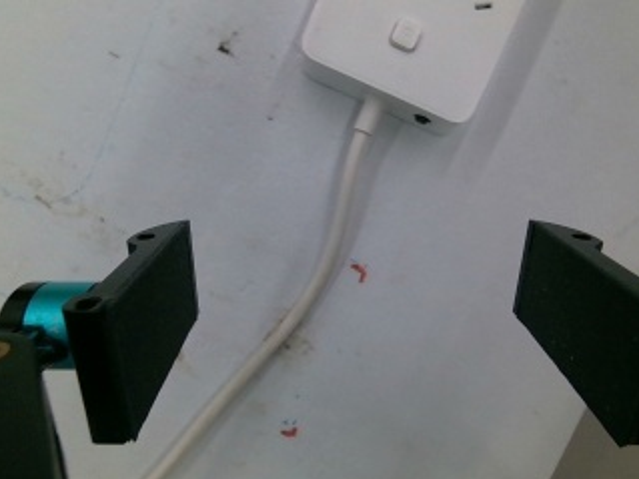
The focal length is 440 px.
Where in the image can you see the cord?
(325, 271)

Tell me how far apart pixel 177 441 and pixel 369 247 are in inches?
6.01

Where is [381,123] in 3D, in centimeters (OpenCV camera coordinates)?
(3.3, -6.1, 22.8)

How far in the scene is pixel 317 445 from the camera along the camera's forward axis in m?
0.24

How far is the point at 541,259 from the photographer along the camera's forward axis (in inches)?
3.99

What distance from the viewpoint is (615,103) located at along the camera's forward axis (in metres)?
0.23

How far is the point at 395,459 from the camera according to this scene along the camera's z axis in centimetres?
24.2

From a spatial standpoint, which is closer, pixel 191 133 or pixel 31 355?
pixel 31 355

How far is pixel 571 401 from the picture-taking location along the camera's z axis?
23.9 centimetres

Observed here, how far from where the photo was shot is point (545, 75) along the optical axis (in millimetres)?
226

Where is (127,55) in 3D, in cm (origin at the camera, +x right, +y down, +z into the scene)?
(-10.1, -9.7, 22.7)

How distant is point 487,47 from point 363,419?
0.20 metres

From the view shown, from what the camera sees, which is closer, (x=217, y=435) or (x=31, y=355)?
(x=31, y=355)

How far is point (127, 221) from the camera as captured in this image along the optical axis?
234mm

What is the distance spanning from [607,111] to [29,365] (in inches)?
10.57

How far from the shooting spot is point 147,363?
0.266ft

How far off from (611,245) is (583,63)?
0.320 ft

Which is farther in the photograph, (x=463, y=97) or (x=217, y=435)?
(x=217, y=435)
